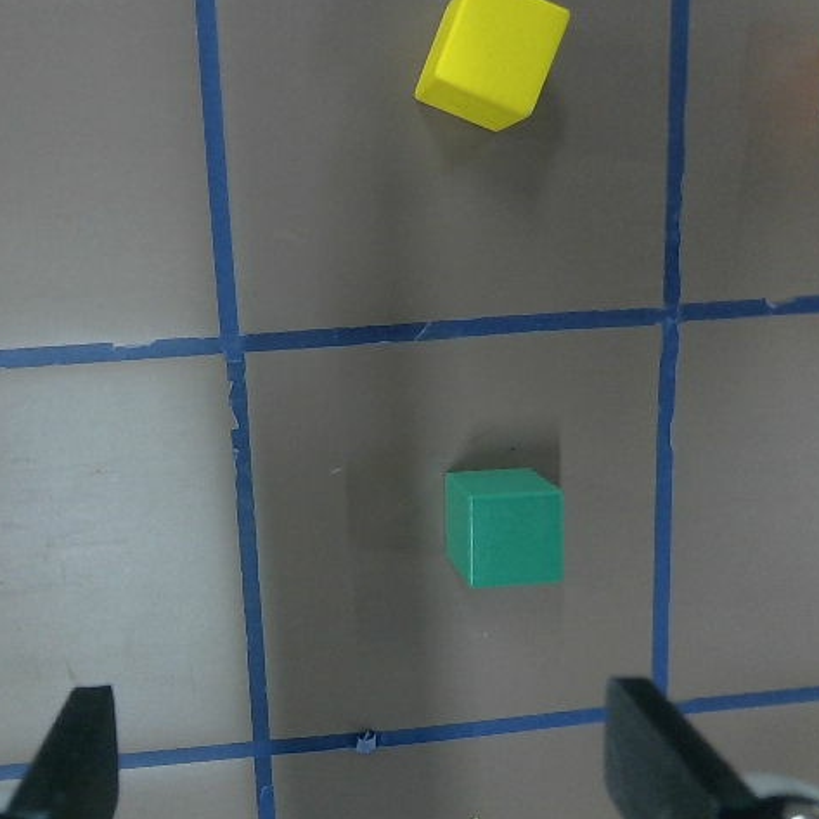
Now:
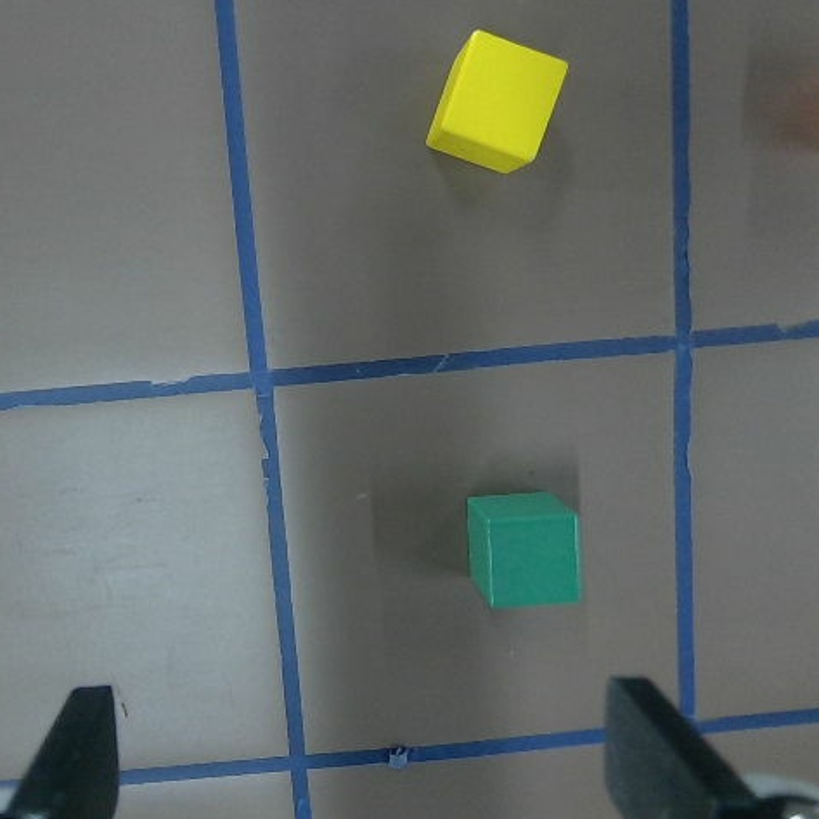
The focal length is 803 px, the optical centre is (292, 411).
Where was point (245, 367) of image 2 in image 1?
[215, 331]
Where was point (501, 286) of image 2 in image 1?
[487, 251]
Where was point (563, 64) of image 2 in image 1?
[564, 12]
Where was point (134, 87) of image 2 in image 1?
[98, 19]
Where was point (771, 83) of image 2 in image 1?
[770, 47]
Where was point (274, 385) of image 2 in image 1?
[245, 350]
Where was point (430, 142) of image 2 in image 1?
[418, 95]
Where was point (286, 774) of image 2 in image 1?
[249, 761]
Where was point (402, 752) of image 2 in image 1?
[371, 736]
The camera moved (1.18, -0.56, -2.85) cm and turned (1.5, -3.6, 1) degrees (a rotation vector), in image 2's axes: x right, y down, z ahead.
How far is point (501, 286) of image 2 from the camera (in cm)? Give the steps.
Match in image 1: (487, 251)
Lens distortion: small
With the camera's turn undone = (487, 251) rotated by (-1.5, 3.6, -1) degrees = (538, 266)
Shift in x = 538 - 501 = 37 px
Pixels from centre = 538 - 292 = 246 px
Depth = (focal length * move right - pixels from centre * move ahead) / shift = (803 * 1.18 - 246 * (-2.85)) / 37 = (947.54 - (-701.1)) / 37 = 1648.64 / 37 = 44.6 cm
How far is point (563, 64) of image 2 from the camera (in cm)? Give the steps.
Match in image 1: (564, 12)
Lens distortion: small
With the camera's turn undone = (564, 12) rotated by (-1.5, 3.6, -1) degrees = (611, 24)
Shift in x = 611 - 563 = 48 px
Pixels from centre = 611 - 292 = 319 px
Depth = (focal length * move right - pixels from centre * move ahead) / shift = (803 * 1.18 - 319 * (-2.85)) / 48 = (947.54 - (-909.15)) / 48 = 1856.69 / 48 = 38.7 cm
